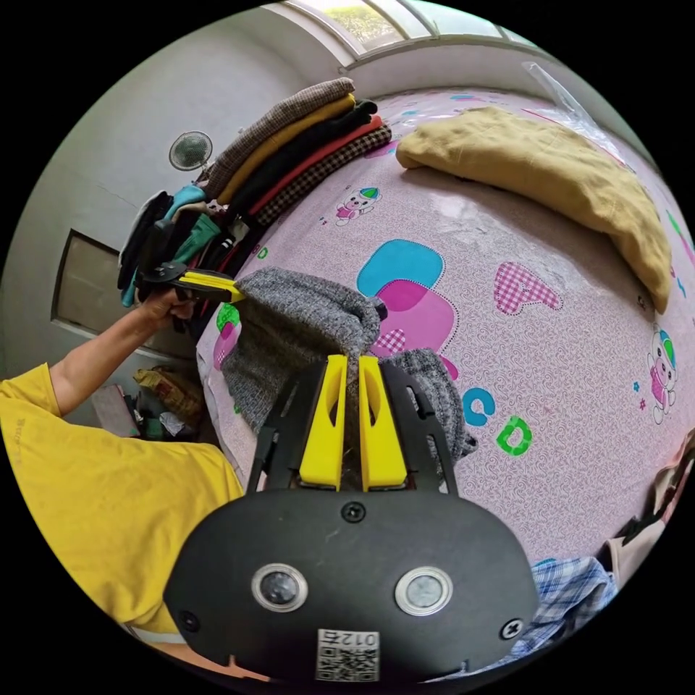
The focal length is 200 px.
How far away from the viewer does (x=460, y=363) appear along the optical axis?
0.848 feet

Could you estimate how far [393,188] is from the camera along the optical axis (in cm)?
42.0

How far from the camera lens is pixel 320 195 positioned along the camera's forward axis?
0.572 metres

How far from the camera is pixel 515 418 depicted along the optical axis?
199 mm

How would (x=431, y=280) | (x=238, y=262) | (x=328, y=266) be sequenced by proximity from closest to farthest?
1. (x=431, y=280)
2. (x=328, y=266)
3. (x=238, y=262)

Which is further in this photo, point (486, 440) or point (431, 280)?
point (431, 280)

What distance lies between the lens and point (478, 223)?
0.291 meters

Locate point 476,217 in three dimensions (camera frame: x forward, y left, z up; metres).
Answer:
(0.295, -0.250, 0.265)

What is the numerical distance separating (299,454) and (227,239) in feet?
3.009

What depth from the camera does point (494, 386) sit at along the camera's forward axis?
0.743 feet

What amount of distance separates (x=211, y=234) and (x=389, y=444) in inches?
35.18

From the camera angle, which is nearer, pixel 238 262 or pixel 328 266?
pixel 328 266

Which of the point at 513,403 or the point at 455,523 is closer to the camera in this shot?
the point at 455,523

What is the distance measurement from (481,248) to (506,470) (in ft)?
1.128

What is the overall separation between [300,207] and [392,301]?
0.567 meters

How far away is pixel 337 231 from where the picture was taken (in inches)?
18.26

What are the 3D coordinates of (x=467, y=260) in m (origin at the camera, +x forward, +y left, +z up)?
(0.289, -0.202, 0.159)

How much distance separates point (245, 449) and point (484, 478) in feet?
1.526

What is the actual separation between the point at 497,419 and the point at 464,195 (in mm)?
445

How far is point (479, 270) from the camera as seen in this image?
0.901 feet

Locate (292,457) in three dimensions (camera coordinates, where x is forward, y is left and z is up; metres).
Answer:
(0.063, 0.019, -0.035)

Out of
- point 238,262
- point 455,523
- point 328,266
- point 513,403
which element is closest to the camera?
point 455,523

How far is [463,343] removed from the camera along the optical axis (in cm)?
26.4
